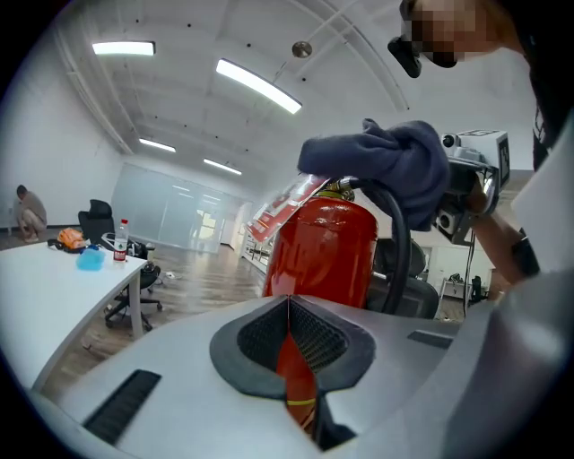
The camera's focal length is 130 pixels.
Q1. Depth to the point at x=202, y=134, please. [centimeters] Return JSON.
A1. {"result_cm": 333.6}

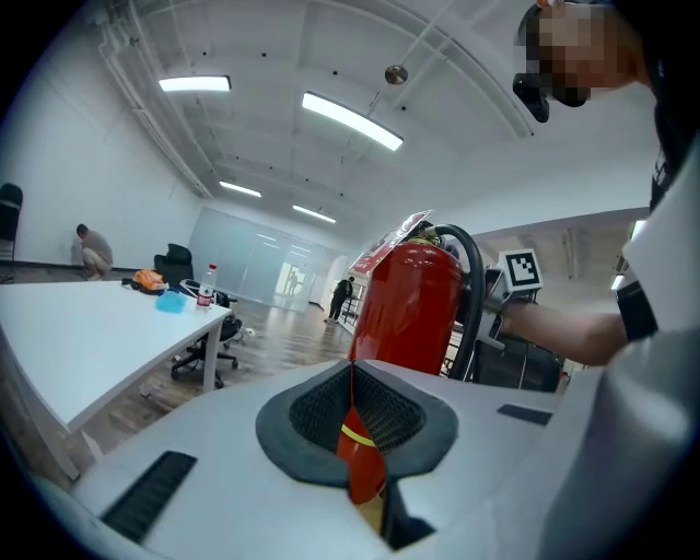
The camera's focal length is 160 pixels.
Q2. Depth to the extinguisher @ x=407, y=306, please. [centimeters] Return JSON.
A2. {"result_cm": 17.6}

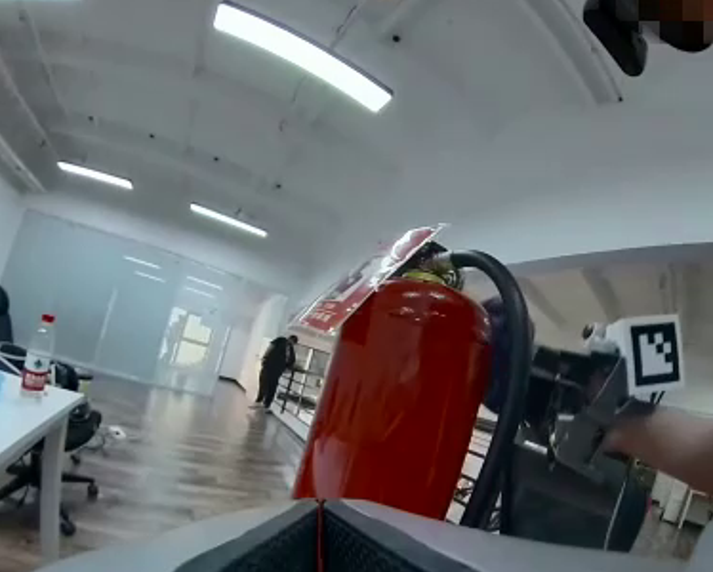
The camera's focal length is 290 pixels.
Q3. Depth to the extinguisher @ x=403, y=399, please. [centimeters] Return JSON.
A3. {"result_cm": 17.7}

